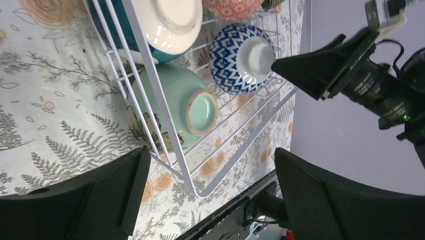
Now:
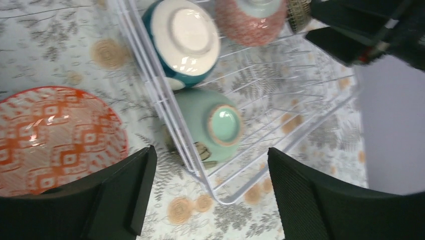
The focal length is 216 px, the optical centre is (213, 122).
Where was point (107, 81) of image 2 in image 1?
[50, 43]
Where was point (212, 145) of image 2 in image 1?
[188, 134]
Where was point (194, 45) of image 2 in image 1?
[178, 18]
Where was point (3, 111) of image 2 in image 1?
out of view
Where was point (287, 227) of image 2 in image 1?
on the gripper
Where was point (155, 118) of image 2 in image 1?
[116, 95]
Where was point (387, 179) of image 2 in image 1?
[304, 145]
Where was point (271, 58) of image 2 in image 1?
hidden
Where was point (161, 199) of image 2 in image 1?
hidden
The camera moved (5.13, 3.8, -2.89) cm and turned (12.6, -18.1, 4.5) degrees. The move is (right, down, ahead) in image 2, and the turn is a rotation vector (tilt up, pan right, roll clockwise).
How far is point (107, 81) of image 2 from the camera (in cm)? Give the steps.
Match in image 1: (50, 43)
Lens distortion: small
Corrected for the turn = (50, 43) rotated by (-12.6, 18.1, -4.5) degrees = (141, 110)
Shift in x = 141 − 107 = 34 px
Pixels from centre = 141 − 213 = -72 px
Depth = (focal length × move right − pixels from centre × move ahead) ÷ shift = (216 × 5.13 − (-72) × (-2.89)) ÷ 34 = (1108.08 − 208.08) ÷ 34 = 900 ÷ 34 = 26.5 cm
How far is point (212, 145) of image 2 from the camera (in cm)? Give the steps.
Match in image 1: (188, 134)
Lens distortion: small
Corrected for the turn = (188, 134) rotated by (-12.6, 18.1, -4.5) degrees = (261, 183)
Shift in x = 261 − 212 = 49 px
Pixels from centre = 261 − 213 = 48 px
Depth = (focal length × move right − pixels from centre × move ahead) ÷ shift = (216 × 5.13 − 48 × (-2.89)) ÷ 49 = (1108.08 − (-138.72)) ÷ 49 = 1246.8 ÷ 49 = 25.4 cm
